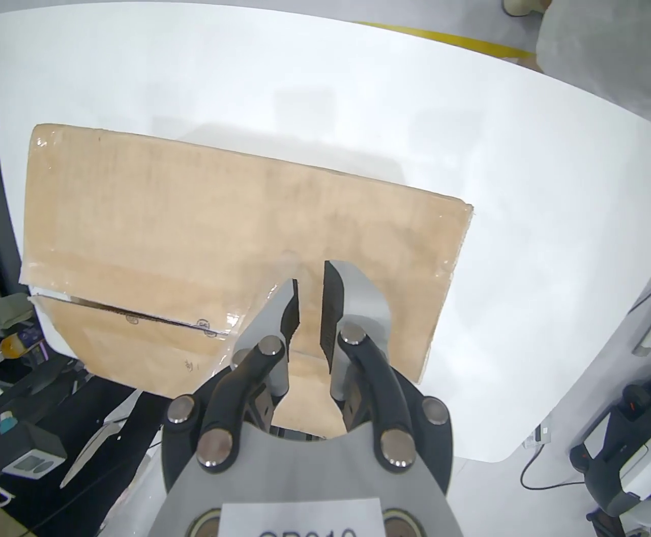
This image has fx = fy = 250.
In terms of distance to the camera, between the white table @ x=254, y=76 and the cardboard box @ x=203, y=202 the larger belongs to the white table.
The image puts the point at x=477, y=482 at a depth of 1.405 m.
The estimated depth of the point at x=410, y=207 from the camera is 0.153 m.
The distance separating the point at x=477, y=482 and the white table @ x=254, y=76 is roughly 2.164 m.
